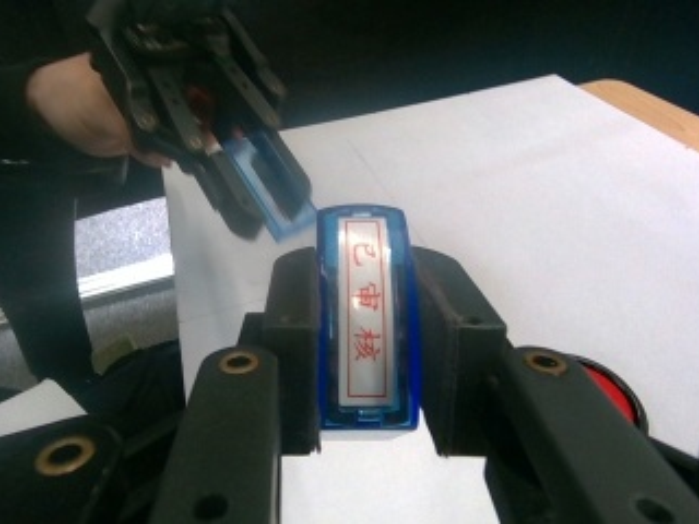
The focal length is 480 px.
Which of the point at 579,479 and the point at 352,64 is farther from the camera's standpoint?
the point at 352,64

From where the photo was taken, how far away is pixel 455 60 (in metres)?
1.063

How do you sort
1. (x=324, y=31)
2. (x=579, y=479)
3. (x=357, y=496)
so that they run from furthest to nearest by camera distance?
(x=324, y=31)
(x=357, y=496)
(x=579, y=479)

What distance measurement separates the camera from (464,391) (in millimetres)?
75

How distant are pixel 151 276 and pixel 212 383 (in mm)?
1429

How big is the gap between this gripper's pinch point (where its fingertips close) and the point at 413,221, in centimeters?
30.4

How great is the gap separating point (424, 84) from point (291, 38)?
31.8 centimetres

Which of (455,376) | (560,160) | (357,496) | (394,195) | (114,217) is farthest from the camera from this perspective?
(114,217)

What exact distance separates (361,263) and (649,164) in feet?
1.547

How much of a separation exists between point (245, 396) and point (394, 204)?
14.90 inches

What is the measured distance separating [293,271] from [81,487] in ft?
0.168

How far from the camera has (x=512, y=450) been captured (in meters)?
0.069

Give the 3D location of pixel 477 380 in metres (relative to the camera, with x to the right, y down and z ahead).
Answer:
(0.020, 0.019, 0.075)

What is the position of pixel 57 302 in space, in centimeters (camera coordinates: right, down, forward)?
(-28.2, 3.9, 44.0)

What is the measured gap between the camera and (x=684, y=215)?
0.403m

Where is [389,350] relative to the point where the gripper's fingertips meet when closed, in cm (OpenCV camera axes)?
(0.5, 0.9, -2.9)

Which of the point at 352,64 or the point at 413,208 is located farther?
the point at 352,64

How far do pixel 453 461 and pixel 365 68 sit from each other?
0.914m

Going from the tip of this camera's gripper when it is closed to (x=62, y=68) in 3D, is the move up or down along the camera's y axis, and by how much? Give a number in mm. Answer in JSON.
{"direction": "up", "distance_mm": 114}

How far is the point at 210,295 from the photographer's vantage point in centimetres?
35.5

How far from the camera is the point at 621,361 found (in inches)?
11.91

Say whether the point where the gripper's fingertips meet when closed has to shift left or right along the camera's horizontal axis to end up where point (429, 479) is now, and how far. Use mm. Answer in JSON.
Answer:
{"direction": "right", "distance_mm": 40}

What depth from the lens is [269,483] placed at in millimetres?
48

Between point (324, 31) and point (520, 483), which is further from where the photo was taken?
point (324, 31)

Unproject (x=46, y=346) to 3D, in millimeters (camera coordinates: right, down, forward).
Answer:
(-306, 85, 459)

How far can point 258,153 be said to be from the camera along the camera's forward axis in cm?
22.4

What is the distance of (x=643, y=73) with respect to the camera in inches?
50.15
